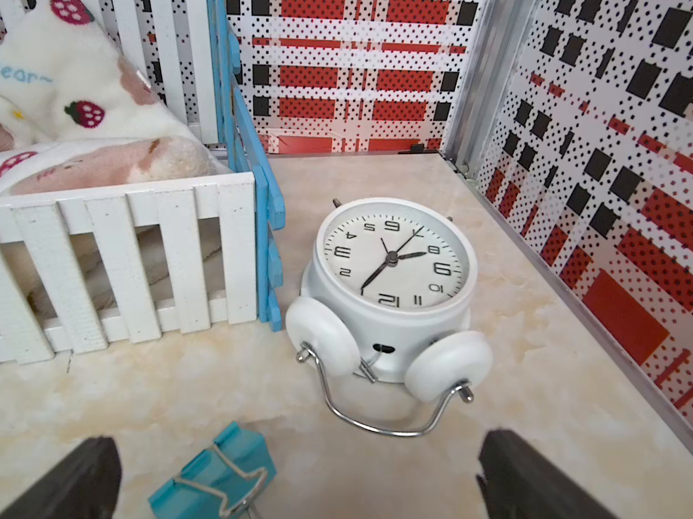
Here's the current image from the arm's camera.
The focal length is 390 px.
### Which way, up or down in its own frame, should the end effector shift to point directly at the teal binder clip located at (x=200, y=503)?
down

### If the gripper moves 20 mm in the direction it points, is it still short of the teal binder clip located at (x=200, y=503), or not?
Yes.

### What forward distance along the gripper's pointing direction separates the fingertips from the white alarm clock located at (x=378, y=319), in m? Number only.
0.112

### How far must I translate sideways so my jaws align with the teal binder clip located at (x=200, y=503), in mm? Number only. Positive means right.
-40

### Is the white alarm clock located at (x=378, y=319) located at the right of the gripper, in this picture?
Yes.

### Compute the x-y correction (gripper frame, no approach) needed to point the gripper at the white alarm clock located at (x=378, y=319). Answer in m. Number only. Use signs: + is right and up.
0.045, -0.043

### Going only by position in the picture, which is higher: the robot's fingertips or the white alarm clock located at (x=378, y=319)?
The white alarm clock located at (x=378, y=319).

